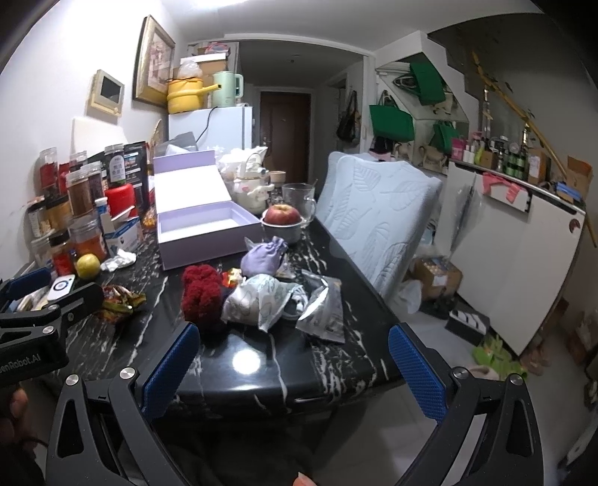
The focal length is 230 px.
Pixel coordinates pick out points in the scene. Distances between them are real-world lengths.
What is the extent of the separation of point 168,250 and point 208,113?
1091 mm

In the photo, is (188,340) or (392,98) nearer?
(188,340)

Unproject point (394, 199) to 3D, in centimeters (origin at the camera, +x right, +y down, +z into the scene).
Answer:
(25.2, -13.9, 52.7)

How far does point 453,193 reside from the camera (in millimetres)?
1406

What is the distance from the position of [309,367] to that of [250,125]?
4.333 feet

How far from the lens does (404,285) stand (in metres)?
1.493

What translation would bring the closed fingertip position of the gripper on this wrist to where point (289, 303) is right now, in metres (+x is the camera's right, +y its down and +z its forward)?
(-0.008, 0.036, 0.212)

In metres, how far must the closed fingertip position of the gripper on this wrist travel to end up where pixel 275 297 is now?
0.147

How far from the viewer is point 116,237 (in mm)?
398

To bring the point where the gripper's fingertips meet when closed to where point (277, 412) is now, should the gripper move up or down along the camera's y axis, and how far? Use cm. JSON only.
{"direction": "down", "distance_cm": 13.0}

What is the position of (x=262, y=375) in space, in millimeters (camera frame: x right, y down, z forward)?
(-34, 131, 226)

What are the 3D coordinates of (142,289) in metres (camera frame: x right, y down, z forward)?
(-0.270, 0.061, 0.345)

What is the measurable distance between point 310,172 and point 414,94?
2.570 meters

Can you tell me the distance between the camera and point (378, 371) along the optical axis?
23.0 centimetres

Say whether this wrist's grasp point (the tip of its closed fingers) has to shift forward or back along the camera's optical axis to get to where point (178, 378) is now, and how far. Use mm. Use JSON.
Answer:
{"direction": "back", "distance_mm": 49}

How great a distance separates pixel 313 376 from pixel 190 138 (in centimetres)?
93.0

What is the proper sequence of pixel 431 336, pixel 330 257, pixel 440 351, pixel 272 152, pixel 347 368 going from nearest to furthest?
pixel 347 368 → pixel 330 257 → pixel 440 351 → pixel 431 336 → pixel 272 152

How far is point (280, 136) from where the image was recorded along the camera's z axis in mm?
3727

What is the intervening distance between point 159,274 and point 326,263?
1.088ft

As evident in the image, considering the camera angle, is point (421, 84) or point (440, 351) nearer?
point (440, 351)

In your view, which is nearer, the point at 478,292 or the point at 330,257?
the point at 330,257

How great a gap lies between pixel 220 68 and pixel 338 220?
1.320 meters

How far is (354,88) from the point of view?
2.007 metres

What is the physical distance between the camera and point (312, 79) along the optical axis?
109.97 inches

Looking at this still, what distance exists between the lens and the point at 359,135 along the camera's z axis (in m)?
2.081

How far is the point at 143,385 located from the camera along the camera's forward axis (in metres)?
0.058

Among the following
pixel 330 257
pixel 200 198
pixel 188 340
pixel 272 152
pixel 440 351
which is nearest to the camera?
pixel 188 340
